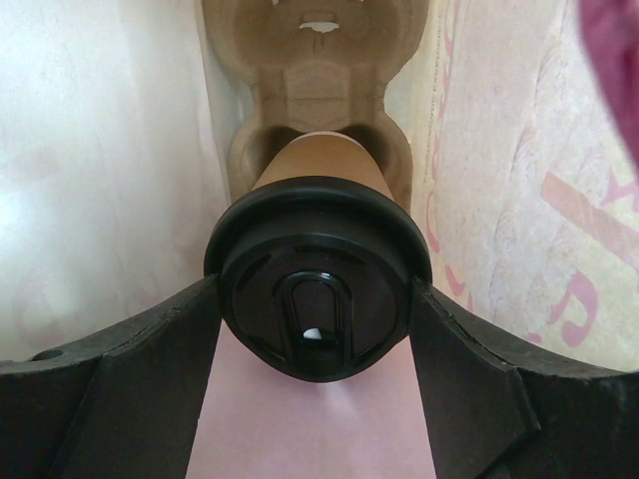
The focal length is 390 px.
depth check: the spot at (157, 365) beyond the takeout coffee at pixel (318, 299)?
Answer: no
